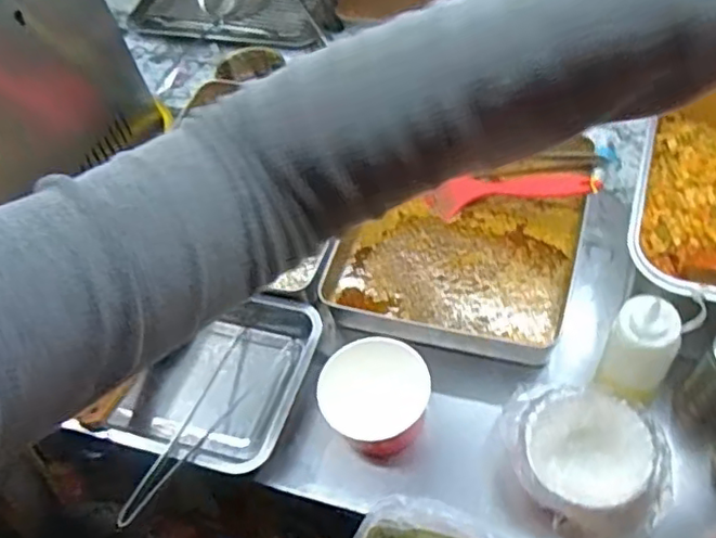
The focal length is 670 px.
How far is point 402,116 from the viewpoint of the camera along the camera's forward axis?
0.272m

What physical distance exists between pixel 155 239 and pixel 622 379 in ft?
1.784

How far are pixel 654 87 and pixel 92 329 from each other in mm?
222

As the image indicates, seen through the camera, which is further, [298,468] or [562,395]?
[298,468]

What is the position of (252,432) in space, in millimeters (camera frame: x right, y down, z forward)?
(-116, 188, 767)

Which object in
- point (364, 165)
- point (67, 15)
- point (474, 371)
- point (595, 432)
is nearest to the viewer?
point (364, 165)

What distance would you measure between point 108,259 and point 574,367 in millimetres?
634

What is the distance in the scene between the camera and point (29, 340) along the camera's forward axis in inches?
9.71

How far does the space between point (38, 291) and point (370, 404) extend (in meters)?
0.477

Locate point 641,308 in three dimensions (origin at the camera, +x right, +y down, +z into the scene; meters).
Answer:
(0.273, 0.038, 0.616)

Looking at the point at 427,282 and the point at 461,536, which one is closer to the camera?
the point at 461,536

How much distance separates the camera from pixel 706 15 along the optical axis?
20.1 centimetres

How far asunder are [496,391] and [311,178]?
0.512 metres

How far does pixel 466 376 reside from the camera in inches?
30.34

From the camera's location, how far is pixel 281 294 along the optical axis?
2.669 feet

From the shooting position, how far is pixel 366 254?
0.874 m

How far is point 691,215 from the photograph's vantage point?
0.792 meters

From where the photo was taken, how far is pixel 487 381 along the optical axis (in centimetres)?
76.0

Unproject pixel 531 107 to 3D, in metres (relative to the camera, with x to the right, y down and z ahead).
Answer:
(0.066, -0.060, 0.251)

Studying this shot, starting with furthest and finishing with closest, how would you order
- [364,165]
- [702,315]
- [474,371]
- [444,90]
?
[474,371] > [702,315] > [364,165] > [444,90]

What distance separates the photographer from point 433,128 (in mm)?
270

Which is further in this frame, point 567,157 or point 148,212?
point 567,157

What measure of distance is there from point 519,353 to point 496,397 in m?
0.064
